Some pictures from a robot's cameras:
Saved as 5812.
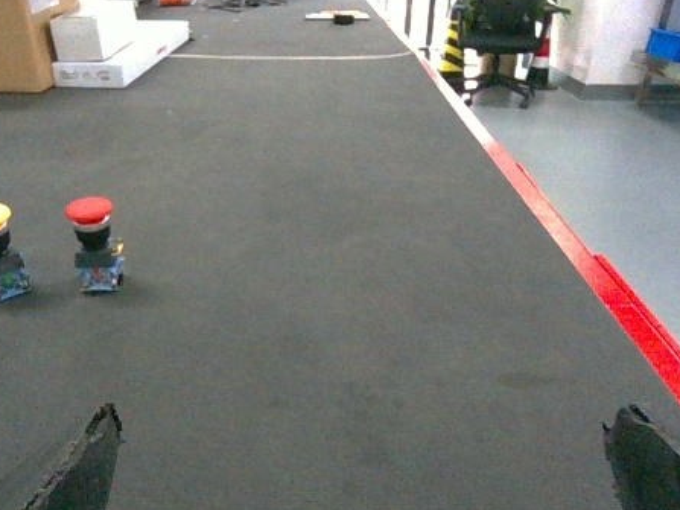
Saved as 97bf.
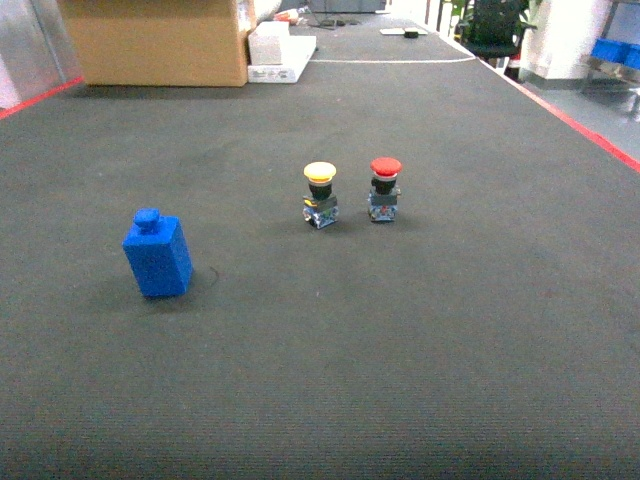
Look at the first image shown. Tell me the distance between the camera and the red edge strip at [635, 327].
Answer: roughly 520 mm
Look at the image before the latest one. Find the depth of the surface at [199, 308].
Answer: roughly 512 mm
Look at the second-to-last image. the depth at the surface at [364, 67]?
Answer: roughly 1374 mm
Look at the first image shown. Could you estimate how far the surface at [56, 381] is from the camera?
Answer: roughly 421 mm
